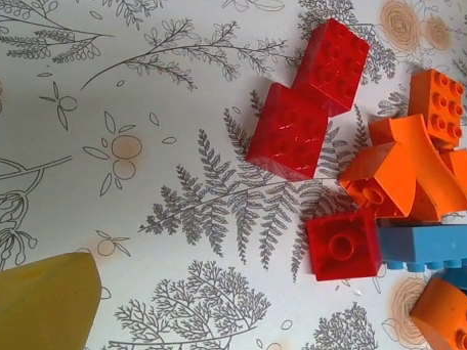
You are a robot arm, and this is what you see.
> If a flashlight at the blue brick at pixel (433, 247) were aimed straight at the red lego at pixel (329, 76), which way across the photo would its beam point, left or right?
left
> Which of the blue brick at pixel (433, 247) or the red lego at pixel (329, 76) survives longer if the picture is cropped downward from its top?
the blue brick
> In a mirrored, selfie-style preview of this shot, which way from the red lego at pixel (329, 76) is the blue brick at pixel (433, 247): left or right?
left
